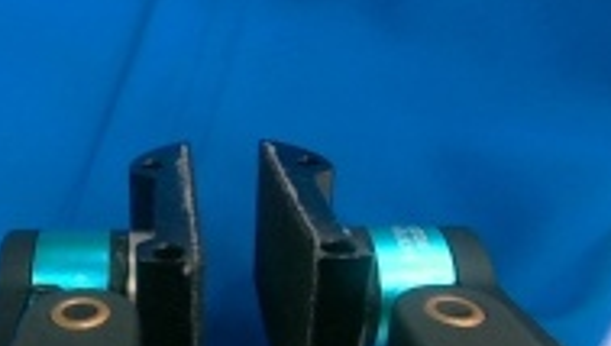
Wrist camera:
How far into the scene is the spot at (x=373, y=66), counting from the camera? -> about 5.8 inches
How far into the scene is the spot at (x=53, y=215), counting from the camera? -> about 5.0 inches
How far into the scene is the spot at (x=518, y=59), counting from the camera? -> about 5.9 inches
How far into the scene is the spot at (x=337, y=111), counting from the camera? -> about 5.6 inches
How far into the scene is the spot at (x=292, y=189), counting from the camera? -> about 3.8 inches
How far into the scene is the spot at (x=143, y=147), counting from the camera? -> about 5.3 inches
